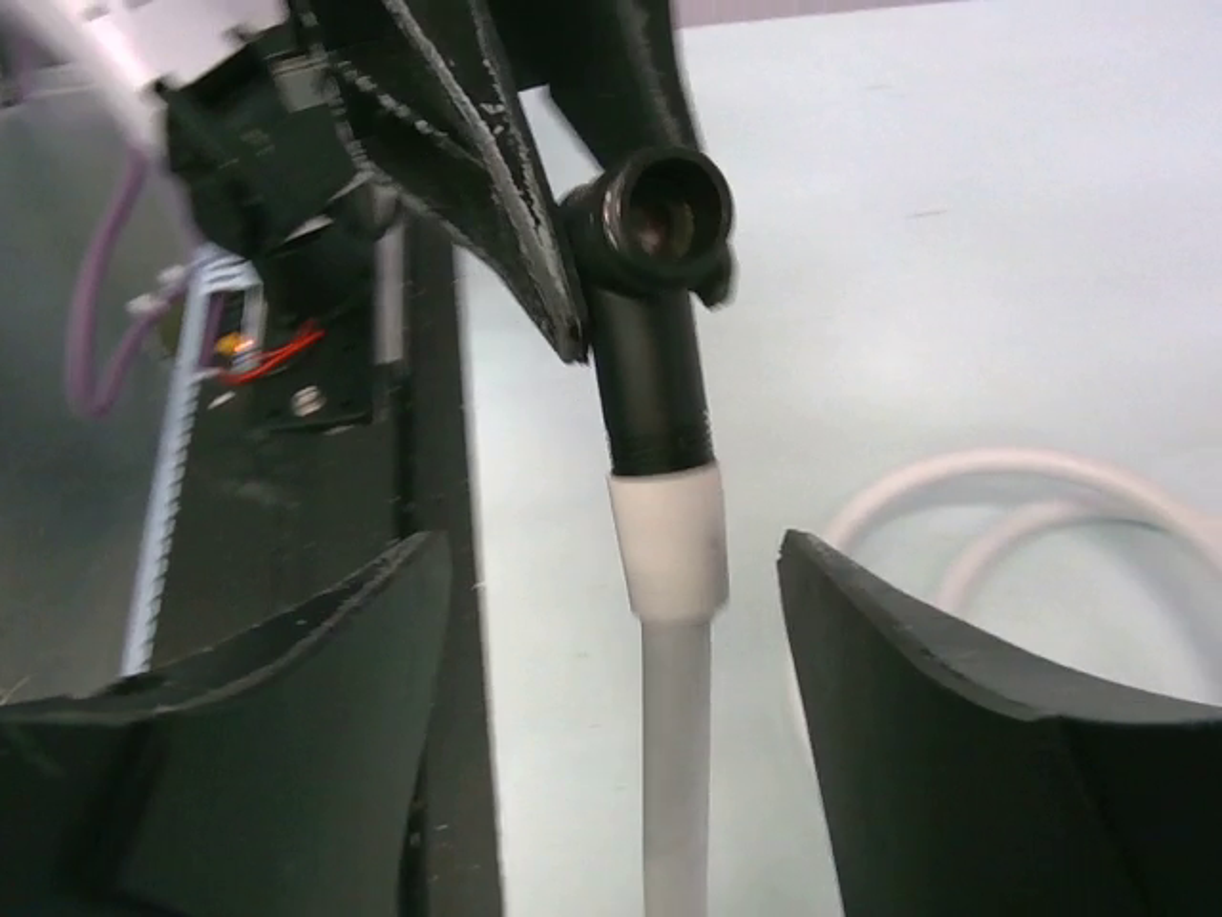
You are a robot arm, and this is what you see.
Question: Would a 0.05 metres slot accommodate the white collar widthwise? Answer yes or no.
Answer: Yes.

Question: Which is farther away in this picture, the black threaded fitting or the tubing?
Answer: The tubing.

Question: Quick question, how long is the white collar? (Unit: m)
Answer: 0.029 metres.

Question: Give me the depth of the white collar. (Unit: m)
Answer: 0.140 metres.

